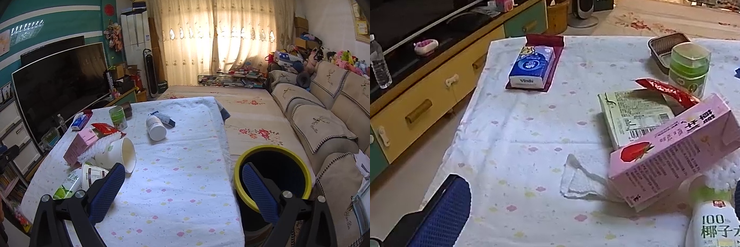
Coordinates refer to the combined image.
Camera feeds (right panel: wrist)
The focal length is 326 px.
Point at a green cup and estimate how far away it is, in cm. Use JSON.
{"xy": [688, 69], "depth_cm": 42.5}
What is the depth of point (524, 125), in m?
0.410
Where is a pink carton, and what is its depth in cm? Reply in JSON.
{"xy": [675, 149], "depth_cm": 26.7}
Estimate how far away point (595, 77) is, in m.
0.505
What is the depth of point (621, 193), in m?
0.281
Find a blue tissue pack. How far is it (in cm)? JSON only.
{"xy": [533, 67], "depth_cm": 47.6}
